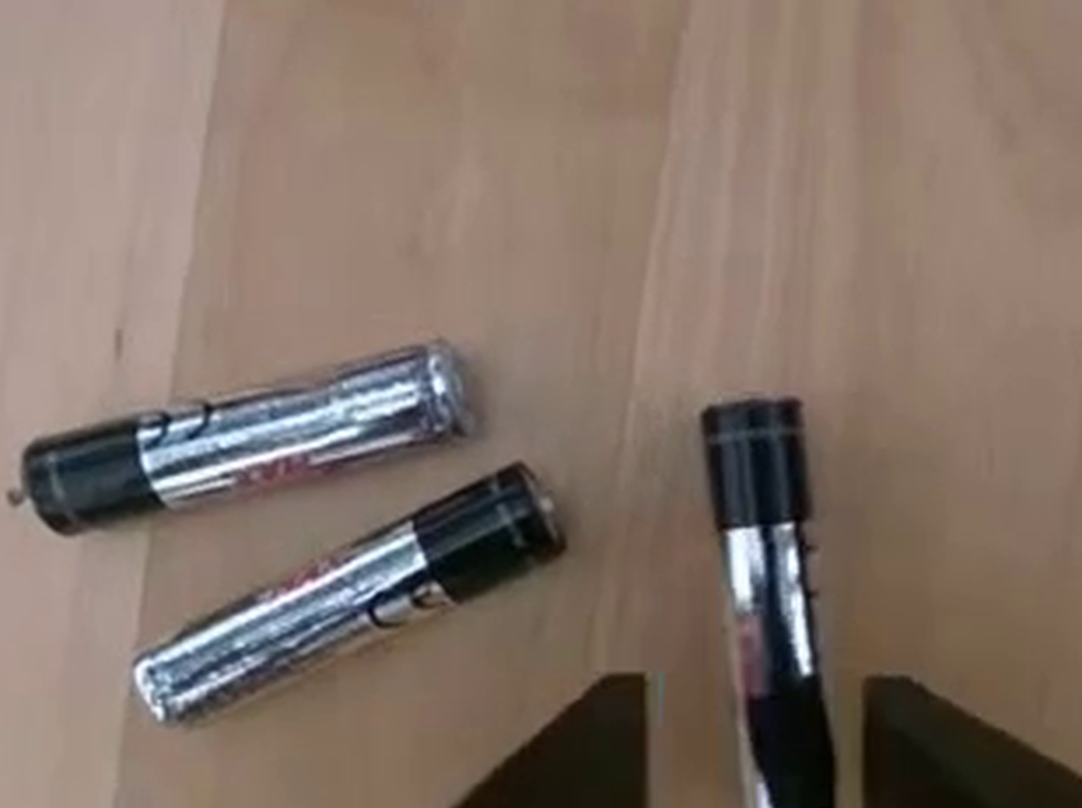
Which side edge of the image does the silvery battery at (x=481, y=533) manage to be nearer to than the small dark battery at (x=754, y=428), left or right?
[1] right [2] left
2
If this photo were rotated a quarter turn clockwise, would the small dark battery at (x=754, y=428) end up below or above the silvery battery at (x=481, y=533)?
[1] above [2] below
2
